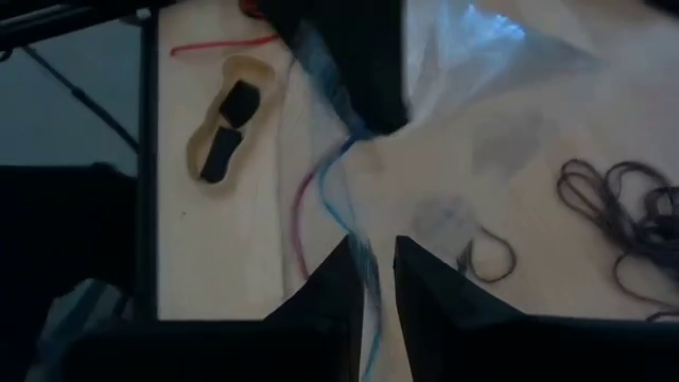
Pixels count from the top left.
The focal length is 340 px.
Looking at the spot at pixel (119, 121) and the spot at pixel (605, 91), what sits nearer the lens is the spot at pixel (605, 91).
The distance of the spot at pixel (280, 71) from the spot at pixel (457, 128) is about 18.3 centimetres.
From the lens, the spot at pixel (457, 128) is about 29.9 centimetres away.
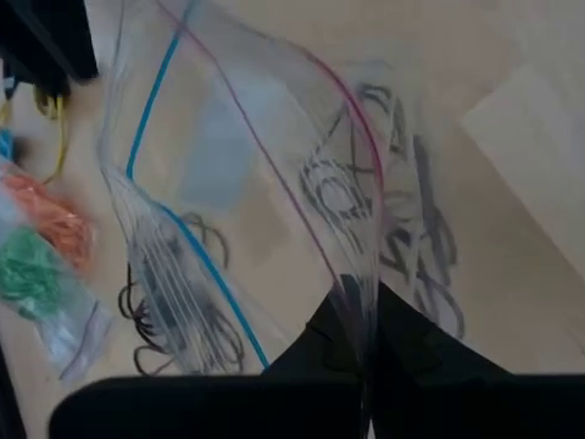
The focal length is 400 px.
Looking at the spot at pixel (483, 323) and the spot at pixel (112, 107), what sits nearer the lens is the spot at pixel (483, 323).
The distance of the spot at pixel (400, 138) from the spot at pixel (112, 359) is about 34.6 centimetres.
From the lens, the spot at pixel (205, 203) is about 32.0 centimetres away.
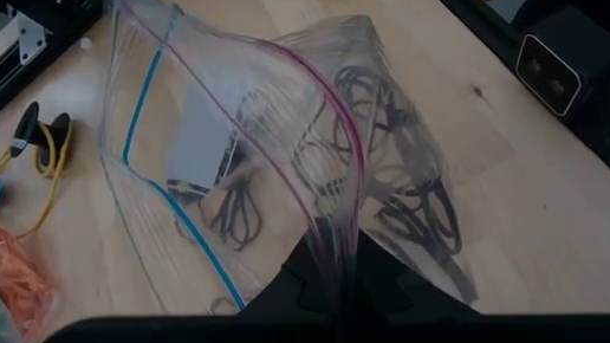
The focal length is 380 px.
Looking at the spot at pixel (596, 54) and the spot at pixel (5, 324), what sits nearer the lens is the spot at pixel (596, 54).
The distance of the spot at pixel (372, 63) from the spot at pixel (57, 107) is about 41.6 centimetres.
From the lens, the spot at pixel (527, 166) is about 23.4 centimetres away.
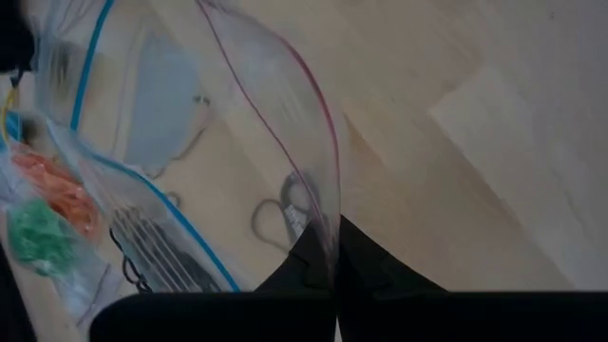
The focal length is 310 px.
The distance of the spot at pixel (470, 262) from the spot at pixel (367, 156) is about 9.3 centimetres.
From the lens, the spot at pixel (470, 262) is about 18.8 centimetres away.
